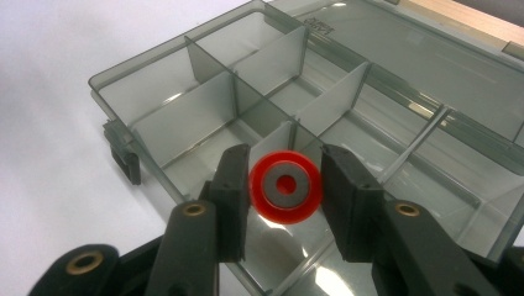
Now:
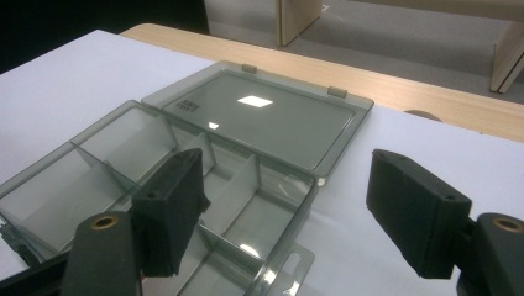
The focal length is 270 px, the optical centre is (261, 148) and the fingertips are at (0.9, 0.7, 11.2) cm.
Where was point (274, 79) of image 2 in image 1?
[421, 18]
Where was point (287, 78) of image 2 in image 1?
[440, 17]
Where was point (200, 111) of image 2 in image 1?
[338, 36]
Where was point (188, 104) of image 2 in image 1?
[319, 23]
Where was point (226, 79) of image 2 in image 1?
[359, 4]
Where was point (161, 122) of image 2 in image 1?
[299, 36]
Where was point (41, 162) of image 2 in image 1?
[150, 52]
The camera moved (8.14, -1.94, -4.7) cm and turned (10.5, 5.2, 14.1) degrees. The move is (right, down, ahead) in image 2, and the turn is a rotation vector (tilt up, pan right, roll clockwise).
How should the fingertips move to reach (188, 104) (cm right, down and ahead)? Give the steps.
Same point in image 1: (319, 23)
Lens distortion: small
With the camera's turn undone = (319, 23) rotated by (-10.5, -5.2, -14.1) degrees = (267, 73)
Parallax in x = 267 - 188 = 79 px
Pixels from centre = 267 - 261 = 6 px
Depth = (focal length * move right - pixels from centre * move ahead) / parallax = (270 * 8.14 - 6 * (-4.7)) / 79 = (2197.8 - (-28.2)) / 79 = 2226 / 79 = 28.2 cm
Right of the camera = (x - centre x) * depth / focal length = (188 - 261) * 28.2 / 270 = -7.6 cm
Down from the camera = (y - centre y) * depth / focal length = (104 - 148) * 28.2 / 270 = -4.6 cm
Offset = (right, down, depth) - fingertips = (-7.6, -4.6, 28.2) - (0.9, 0.7, 11.2) = (-8.5, -5.3, 17.0) cm
Between the fingers? no
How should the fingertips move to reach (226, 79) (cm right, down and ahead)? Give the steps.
Same point in image 1: (359, 4)
Lens distortion: small
With the camera's turn undone = (359, 4) rotated by (-10.5, -5.2, -14.1) degrees = (298, 50)
Parallax in x = 298 - 226 = 72 px
Pixels from centre = 298 - 261 = 37 px
Depth = (focal length * move right - pixels from centre * move ahead) / parallax = (270 * 8.14 - 37 * (-4.7)) / 72 = (2197.8 - (-173.9)) / 72 = 2371.7 / 72 = 32.9 cm
Right of the camera = (x - centre x) * depth / focal length = (226 - 261) * 32.9 / 270 = -4.3 cm
Down from the camera = (y - centre y) * depth / focal length = (79 - 148) * 32.9 / 270 = -8.4 cm
Offset = (right, down, depth) - fingertips = (-4.3, -8.4, 32.9) - (0.9, 0.7, 11.2) = (-5.2, -9.1, 21.7) cm
Between the fingers? no
